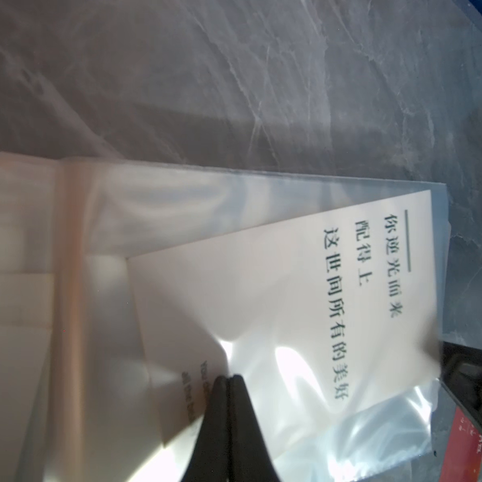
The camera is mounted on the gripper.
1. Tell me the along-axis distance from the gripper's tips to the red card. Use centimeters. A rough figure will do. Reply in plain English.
Close to 8 cm.
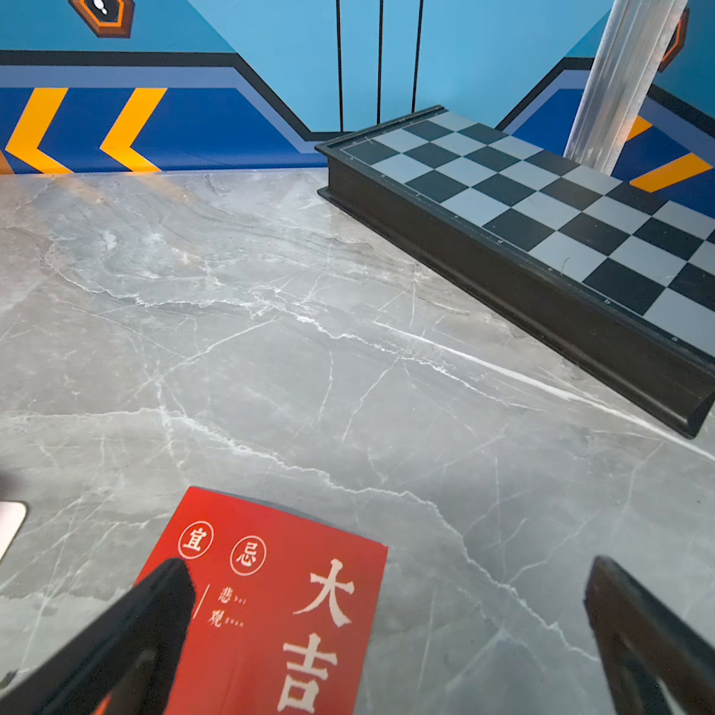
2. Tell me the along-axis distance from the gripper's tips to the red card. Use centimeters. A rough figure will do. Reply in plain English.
Close to 4 cm.
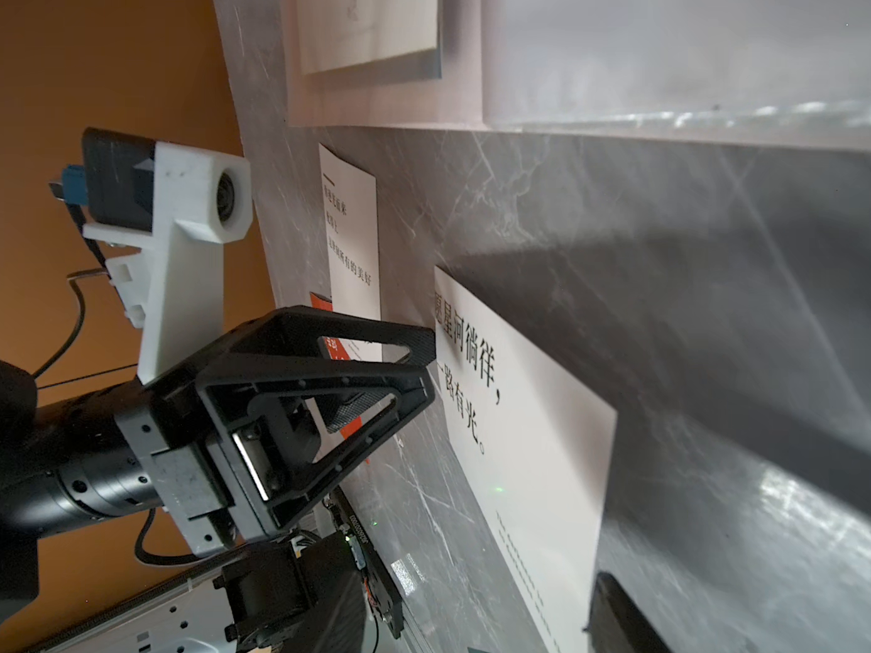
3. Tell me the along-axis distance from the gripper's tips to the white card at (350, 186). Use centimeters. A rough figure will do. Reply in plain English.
Close to 21 cm.
